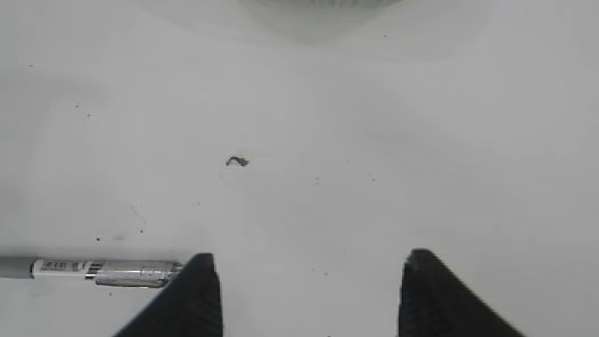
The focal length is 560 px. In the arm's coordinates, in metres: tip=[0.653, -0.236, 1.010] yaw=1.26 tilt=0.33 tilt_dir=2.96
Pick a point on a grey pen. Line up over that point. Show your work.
Grey pen: at (139, 273)
Going straight down, the gripper lands at: (315, 156)
Offset right in the image ≈ -0.105 m
Offset up in the image ≈ -0.068 m
Image right, in the arm's axes = (cos(yaw), sin(yaw)) = (cos(1.26), sin(1.26)) = (0.306, 0.952)
Image up, in the arm's axes = (-sin(yaw), cos(yaw)) = (-0.952, 0.306)
Move = offset right · image right + offset up · image up = -0.105 · (0.306, 0.952) + (-0.068) · (-0.952, 0.306) = (0.033, -0.121) m
New position = tip + move = (0.653, -0.236) + (0.033, -0.121) = (0.686, -0.357) m
Length of the move = √(0.033² + (-0.121)²) = 0.125 m
Lined up to begin with (within 0.02 m)? 0.125 ≥ 0.02, so no
